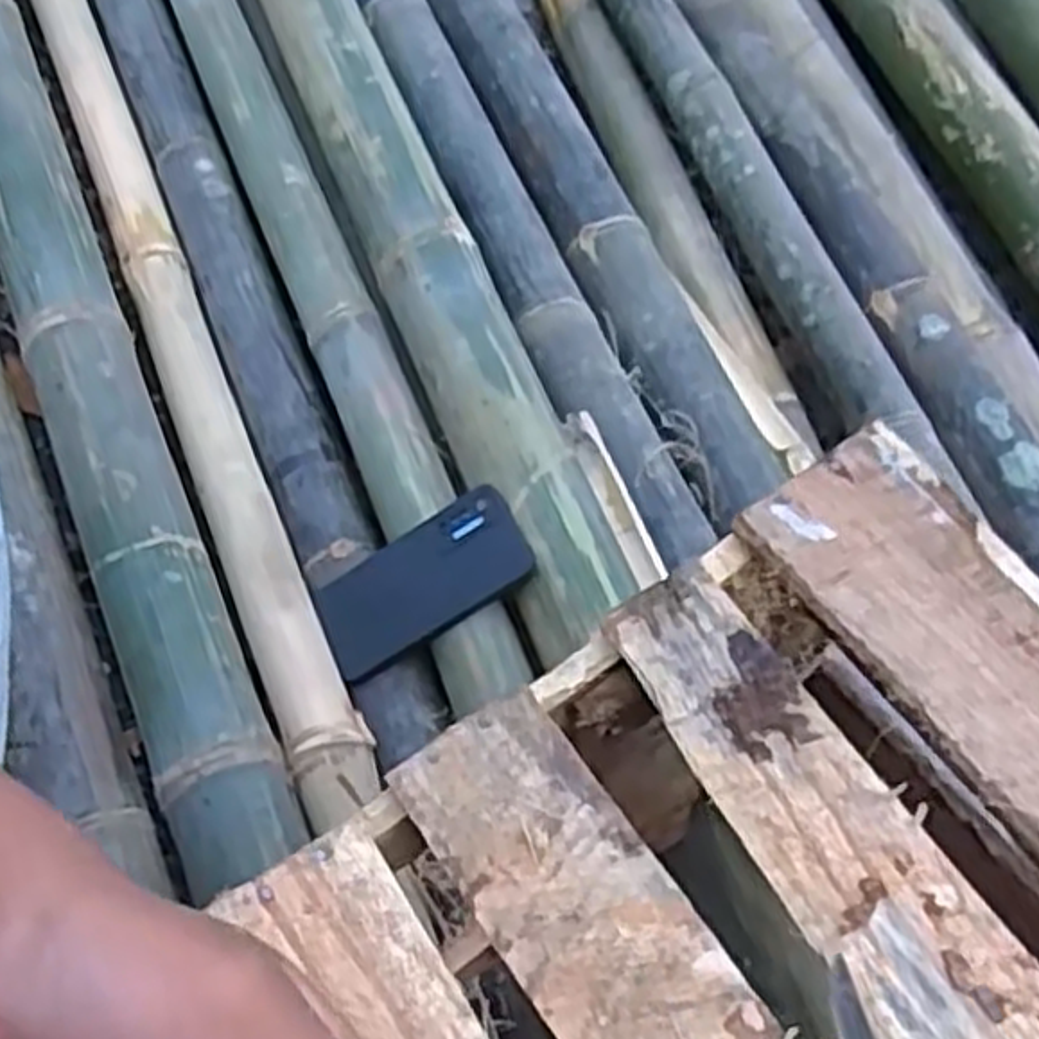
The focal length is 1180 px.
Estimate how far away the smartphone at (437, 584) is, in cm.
81.9
